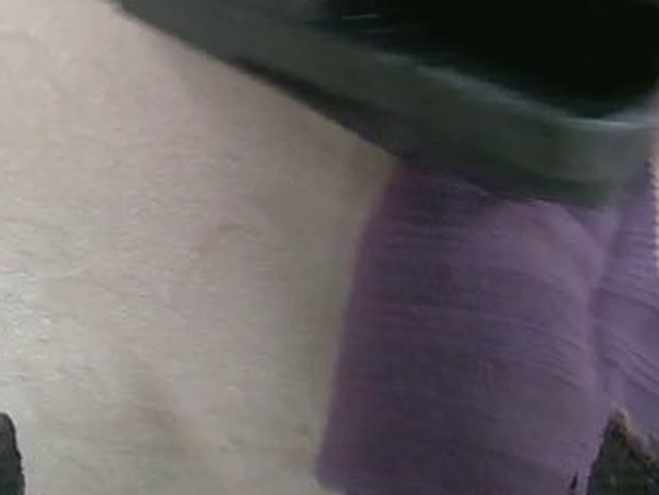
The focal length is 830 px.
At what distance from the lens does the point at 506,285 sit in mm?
125

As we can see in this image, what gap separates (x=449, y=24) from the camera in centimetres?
6.1

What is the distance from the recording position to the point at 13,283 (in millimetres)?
140

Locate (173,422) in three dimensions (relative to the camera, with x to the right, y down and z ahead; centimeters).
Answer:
(-2.7, 3.0, 14.4)

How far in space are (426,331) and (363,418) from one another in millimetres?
16

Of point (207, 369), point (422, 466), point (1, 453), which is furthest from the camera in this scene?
point (207, 369)

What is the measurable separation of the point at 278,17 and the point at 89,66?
0.10 meters

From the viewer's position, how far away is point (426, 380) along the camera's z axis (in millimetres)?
124

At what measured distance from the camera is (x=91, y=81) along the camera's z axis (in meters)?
0.15

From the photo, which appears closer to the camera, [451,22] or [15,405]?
[451,22]

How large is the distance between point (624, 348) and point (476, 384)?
45 mm

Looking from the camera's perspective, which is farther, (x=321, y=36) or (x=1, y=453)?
(x=1, y=453)

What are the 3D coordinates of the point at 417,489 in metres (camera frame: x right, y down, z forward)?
(0.012, 0.034, 0.120)

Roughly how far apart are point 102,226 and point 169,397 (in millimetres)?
32

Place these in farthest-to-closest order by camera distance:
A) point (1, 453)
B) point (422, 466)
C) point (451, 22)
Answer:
point (422, 466), point (1, 453), point (451, 22)

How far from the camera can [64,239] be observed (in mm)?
144

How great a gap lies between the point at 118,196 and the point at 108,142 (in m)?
0.01

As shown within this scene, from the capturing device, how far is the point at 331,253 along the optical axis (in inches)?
6.15

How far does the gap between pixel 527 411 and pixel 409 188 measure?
0.126 ft

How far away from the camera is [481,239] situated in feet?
0.42

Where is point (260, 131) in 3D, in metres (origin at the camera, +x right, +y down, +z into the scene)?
(-0.013, -0.022, 0.156)

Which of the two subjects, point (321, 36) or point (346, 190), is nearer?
point (321, 36)

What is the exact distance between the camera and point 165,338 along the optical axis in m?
0.15
